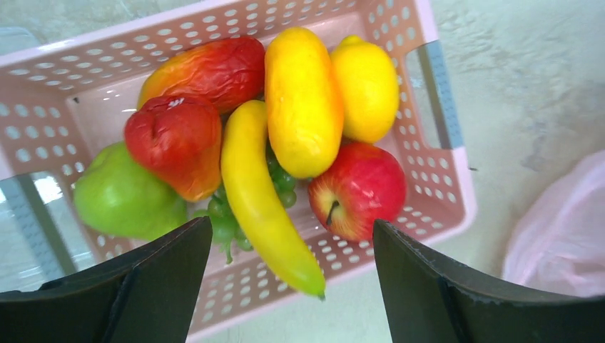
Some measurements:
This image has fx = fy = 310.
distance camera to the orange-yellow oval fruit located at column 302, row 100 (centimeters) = 19.6
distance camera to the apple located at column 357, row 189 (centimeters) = 22.4
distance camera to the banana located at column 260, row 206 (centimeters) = 20.4
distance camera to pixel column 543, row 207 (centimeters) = 34.7
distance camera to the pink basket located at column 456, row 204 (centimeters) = 24.4
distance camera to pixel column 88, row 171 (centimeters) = 21.5
